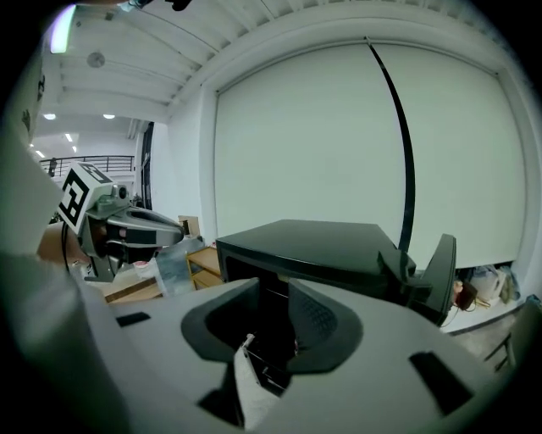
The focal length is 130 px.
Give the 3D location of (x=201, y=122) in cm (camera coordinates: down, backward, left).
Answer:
(-111.4, -118.7, 83.3)

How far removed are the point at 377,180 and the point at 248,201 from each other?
108.7cm

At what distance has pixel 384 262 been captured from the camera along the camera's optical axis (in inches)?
5.84

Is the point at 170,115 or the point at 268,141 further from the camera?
the point at 170,115

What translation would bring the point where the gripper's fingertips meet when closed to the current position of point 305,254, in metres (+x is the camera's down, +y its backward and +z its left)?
(0.011, -0.106, -0.063)

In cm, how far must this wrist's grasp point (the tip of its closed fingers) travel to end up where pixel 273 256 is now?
11.1

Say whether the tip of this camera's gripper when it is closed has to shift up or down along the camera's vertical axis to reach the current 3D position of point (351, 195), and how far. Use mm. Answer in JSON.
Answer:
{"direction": "up", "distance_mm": 209}

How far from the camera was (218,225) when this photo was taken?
1486 mm

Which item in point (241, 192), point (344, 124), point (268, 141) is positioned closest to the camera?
point (344, 124)

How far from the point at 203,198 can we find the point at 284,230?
4.089ft

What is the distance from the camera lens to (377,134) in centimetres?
65.5

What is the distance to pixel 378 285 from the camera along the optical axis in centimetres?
12.5

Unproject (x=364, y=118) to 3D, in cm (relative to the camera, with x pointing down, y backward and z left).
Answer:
(-71.6, -66.8, -66.1)

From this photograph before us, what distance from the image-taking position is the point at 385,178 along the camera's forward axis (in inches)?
27.17

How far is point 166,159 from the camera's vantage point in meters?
1.76

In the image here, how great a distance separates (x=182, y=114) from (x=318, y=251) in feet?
8.09

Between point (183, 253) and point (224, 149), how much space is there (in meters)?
1.19

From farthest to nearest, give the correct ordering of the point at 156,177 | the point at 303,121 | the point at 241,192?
the point at 156,177, the point at 241,192, the point at 303,121

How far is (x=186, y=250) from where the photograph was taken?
1.14 meters

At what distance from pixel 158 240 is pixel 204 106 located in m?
1.87

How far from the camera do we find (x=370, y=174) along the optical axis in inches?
28.93

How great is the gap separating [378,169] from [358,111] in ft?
1.52

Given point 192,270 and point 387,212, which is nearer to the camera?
point 387,212

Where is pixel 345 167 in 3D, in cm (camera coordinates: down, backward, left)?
(-35.5, -80.5, -51.8)

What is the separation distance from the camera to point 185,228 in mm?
1355

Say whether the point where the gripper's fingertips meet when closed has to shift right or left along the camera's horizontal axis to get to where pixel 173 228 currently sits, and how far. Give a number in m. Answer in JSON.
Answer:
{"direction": "left", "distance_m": 0.131}

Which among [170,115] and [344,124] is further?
[170,115]
